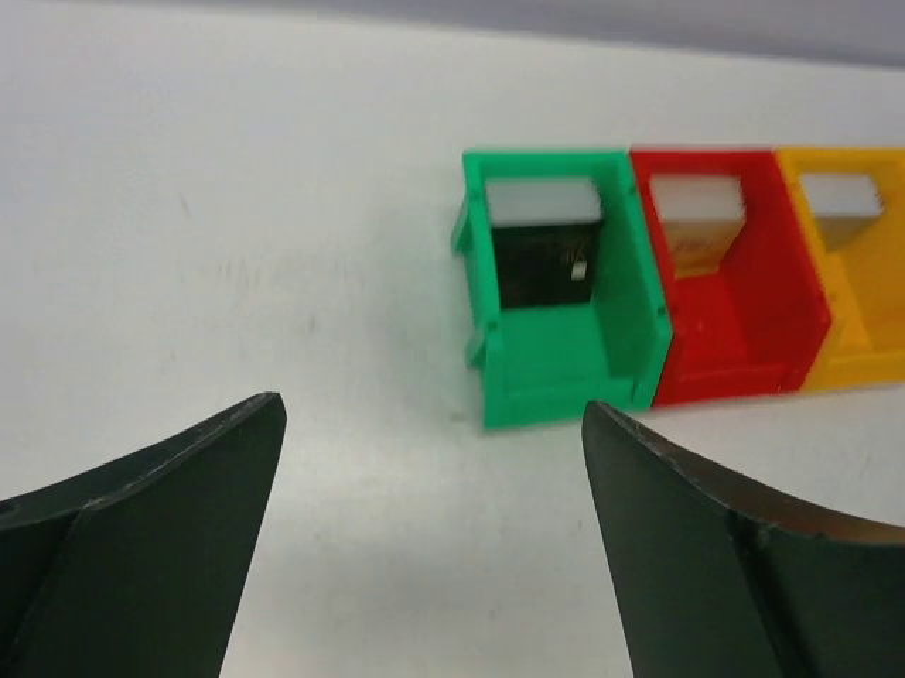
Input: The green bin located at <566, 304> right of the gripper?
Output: Yes.
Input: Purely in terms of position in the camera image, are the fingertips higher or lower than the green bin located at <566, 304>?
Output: Lower.
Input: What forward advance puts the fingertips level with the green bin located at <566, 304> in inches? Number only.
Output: 8.6
